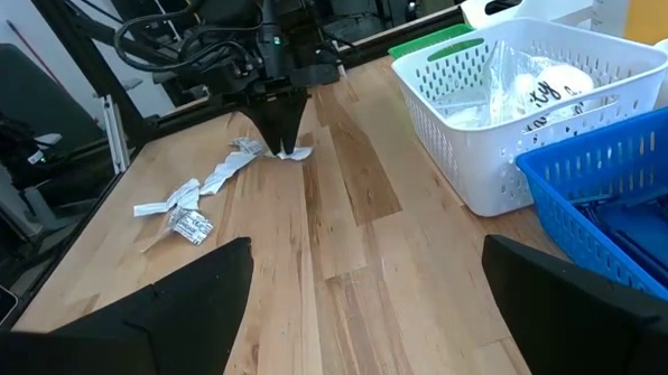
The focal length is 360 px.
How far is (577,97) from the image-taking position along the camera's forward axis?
0.709ft

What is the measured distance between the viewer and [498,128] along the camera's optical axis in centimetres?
22.3

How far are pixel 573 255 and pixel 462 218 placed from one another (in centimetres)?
8.4

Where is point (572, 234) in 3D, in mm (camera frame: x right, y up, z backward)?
(139, -27, -207)

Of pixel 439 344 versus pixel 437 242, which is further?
pixel 437 242

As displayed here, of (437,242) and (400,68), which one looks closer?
(437,242)

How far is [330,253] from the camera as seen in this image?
0.306 meters

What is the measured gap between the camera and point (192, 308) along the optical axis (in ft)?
0.232

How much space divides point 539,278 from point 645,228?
21.4 cm

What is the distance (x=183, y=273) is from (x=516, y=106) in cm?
24.9

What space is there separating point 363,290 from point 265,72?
256 mm

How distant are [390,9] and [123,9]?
2.209m

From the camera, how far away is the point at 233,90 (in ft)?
1.274

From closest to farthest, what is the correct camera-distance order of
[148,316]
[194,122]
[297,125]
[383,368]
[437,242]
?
[148,316] < [383,368] < [437,242] < [297,125] < [194,122]

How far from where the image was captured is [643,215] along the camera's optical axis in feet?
0.773

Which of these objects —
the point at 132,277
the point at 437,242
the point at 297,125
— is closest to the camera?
the point at 437,242

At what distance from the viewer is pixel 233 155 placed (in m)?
0.525

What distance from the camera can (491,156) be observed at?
0.778 ft

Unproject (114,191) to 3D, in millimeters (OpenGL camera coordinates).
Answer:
(-347, -7, -575)

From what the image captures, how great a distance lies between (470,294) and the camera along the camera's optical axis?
23.4 cm

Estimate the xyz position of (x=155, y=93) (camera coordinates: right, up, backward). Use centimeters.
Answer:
(-109.6, 57.8, -222.4)

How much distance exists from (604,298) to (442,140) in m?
0.225

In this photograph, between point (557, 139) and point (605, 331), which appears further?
point (557, 139)
